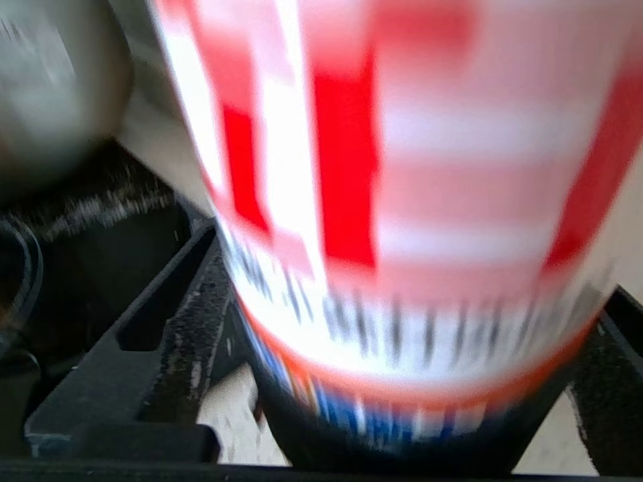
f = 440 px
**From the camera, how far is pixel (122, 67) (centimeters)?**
31.4 centimeters

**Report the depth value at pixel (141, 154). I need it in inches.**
12.8 inches

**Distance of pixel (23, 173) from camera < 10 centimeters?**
no

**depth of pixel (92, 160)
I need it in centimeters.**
31.6 centimeters

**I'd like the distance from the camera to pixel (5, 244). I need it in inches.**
10.2 inches

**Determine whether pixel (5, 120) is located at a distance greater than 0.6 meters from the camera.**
no

